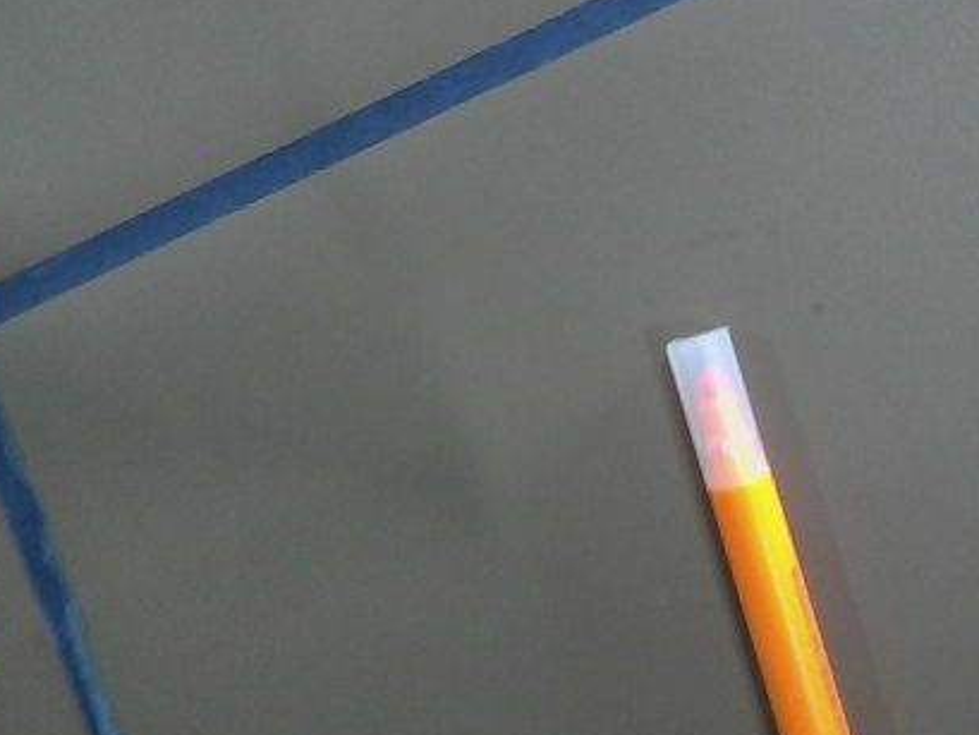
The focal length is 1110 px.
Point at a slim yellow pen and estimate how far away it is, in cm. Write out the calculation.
Position in the image: (726, 436)
Endpoints: (733, 575), (795, 557)
Span in the image = √((795 - 733)² + (575 - 557)²) = 65 px
Actual span ≈ 1.6 cm
Distance = focal length · actual span / span in the image = 1110 · 1.6 / 65 = 27.3 cm
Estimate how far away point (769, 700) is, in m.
0.27
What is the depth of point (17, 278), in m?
0.29
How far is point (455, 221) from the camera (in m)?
0.28
